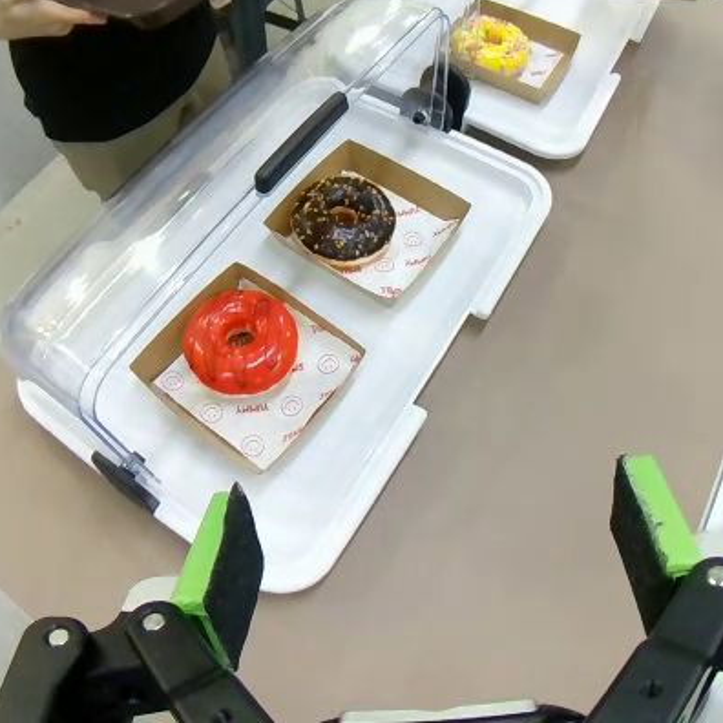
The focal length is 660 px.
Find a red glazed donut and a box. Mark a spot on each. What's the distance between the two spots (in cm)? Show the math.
Red glazed donut: at (241, 335), depth: about 51.9 cm
Box: at (408, 256), depth: about 59.2 cm
Gap in the image plane: about 15.1 cm
Depth gap = 59.2 - 51.9 = 7.3 cm
Distance = sqrt(gap in the image plane^2 + depth gap^2) = sqrt(15.1^2 + 7.3^2) = 16.8 cm
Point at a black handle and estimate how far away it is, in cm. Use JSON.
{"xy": [335, 106], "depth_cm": 42.1}
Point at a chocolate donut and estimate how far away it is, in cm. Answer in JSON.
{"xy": [344, 216], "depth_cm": 58.6}
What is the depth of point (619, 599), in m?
0.45
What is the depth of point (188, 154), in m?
0.42
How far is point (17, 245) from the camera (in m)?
1.66
